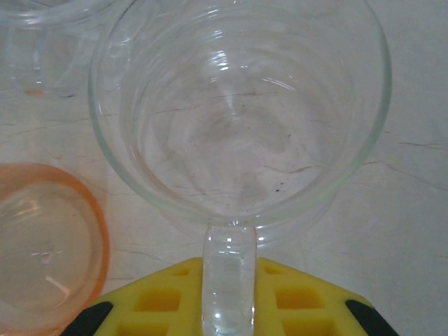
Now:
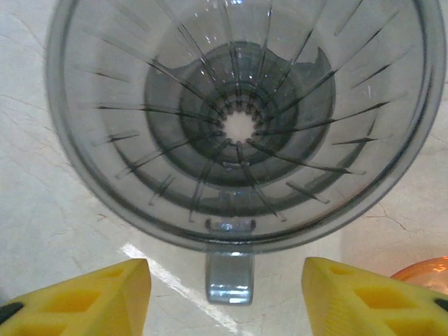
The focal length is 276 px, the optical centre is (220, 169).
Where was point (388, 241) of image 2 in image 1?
out of view
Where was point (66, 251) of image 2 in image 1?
out of view
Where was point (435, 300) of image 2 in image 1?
on the gripper
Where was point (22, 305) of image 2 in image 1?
on the gripper
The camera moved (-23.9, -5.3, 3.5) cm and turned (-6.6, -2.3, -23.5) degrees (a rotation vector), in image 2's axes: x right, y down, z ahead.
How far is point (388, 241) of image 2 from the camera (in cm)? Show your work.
Same point in image 1: out of view, so can't triangulate
Depth by eye ~ 14.1 cm
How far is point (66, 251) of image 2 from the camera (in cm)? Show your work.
Same point in image 1: out of view, so can't triangulate
Depth by eye ~ 15.6 cm
